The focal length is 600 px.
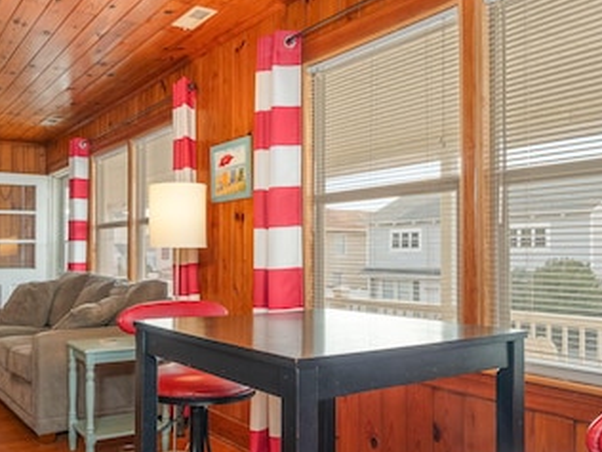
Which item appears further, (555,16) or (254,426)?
(254,426)

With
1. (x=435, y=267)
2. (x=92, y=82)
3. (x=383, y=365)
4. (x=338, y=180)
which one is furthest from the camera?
(x=92, y=82)

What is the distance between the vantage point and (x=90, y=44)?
3606 millimetres

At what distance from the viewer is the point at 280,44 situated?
9.53ft

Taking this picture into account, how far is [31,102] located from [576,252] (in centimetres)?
443

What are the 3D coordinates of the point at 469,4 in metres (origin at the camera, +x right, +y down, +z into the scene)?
(0.58, -0.77, 2.25)

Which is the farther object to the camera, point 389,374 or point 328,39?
point 328,39

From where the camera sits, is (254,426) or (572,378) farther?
(254,426)

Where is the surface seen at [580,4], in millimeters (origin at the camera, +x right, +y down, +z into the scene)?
(850, -675, 2005)

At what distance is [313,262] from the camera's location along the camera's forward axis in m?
2.94

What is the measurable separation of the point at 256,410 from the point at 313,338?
161 cm

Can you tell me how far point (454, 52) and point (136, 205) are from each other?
121 inches

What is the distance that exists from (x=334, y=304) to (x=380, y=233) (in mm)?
429

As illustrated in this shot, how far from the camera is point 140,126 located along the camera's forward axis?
4.52 metres

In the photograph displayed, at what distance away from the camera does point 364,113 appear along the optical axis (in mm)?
2732

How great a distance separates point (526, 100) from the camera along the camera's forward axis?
212 cm

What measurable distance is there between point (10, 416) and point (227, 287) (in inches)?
67.4

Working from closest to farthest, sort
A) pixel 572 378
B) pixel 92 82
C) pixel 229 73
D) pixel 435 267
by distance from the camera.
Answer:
1. pixel 572 378
2. pixel 435 267
3. pixel 229 73
4. pixel 92 82

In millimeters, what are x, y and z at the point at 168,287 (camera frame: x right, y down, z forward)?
(-912, 419, 3979)

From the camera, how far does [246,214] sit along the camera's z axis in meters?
3.37

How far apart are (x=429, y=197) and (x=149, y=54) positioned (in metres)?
2.25

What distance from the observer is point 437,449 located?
2193 mm

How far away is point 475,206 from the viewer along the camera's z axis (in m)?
2.21
